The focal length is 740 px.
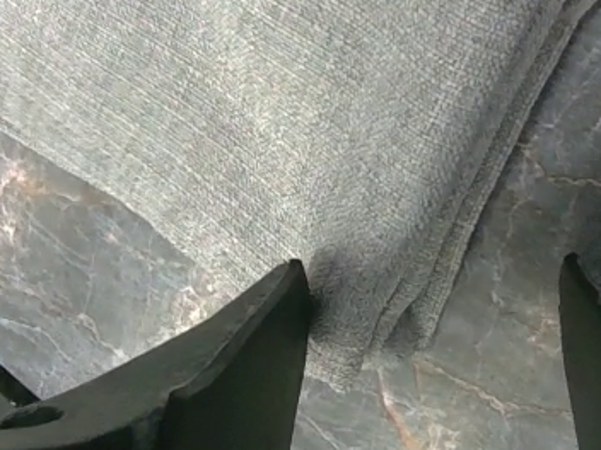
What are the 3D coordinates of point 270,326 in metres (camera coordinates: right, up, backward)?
(-0.004, -0.016, -0.118)

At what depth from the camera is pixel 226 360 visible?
0.098 metres

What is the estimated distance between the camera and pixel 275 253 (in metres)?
0.174

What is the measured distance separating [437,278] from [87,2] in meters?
0.101

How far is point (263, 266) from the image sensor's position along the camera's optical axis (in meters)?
0.177

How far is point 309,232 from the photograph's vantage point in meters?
0.166

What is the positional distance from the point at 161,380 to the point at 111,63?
10.7 cm

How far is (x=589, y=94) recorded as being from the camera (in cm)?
13.1

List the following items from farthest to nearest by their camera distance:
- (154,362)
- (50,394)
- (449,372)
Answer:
(50,394) → (449,372) → (154,362)

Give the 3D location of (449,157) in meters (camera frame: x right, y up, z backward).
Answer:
(0.030, 0.013, -0.144)

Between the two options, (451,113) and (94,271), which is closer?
(451,113)

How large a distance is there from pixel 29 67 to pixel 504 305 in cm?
12.6

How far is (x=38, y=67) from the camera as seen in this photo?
0.189 m

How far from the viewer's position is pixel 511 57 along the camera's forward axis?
5.23 inches

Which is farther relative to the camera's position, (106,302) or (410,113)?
(106,302)

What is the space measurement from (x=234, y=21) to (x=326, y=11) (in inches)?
0.87

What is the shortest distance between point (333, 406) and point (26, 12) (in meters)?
0.119

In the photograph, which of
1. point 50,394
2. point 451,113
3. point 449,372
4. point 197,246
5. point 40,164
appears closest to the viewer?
point 451,113

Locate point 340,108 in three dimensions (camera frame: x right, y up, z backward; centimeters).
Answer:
(0.9, 2.4, -15.3)

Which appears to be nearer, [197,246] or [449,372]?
[449,372]

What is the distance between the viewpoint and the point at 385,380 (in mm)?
177

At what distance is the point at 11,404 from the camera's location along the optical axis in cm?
24.9

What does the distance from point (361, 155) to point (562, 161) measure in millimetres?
41
